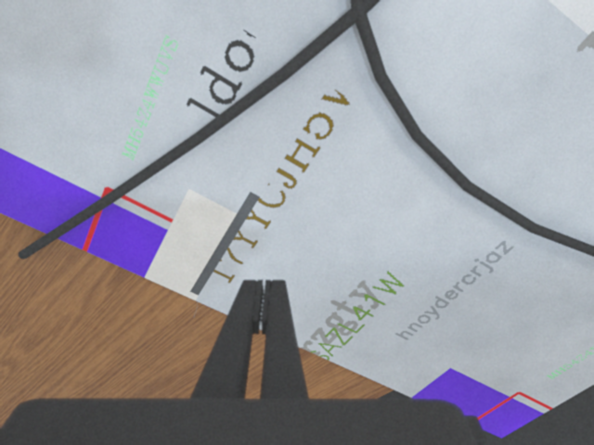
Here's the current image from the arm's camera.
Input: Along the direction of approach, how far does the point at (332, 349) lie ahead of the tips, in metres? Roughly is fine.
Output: 0.07 metres.
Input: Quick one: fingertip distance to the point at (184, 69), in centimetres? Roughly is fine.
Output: 10 centimetres.
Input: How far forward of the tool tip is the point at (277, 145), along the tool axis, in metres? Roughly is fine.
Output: 0.07 metres.
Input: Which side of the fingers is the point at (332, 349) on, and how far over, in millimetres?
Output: 36 millimetres right.
